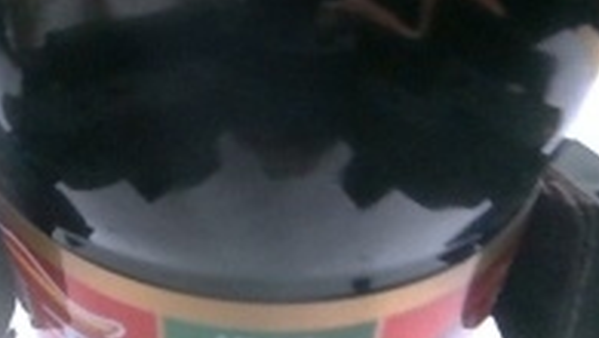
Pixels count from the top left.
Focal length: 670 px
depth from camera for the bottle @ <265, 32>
3.7 cm
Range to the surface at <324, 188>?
4.5 cm
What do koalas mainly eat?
Eucalyptus leaves
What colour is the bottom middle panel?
Green
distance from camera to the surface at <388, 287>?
5.5 cm
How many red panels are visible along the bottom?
There are two red panels.
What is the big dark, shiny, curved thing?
A glossy container, like a jar or bottle
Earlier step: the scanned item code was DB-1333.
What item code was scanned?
The scanned item code was DB-1333.
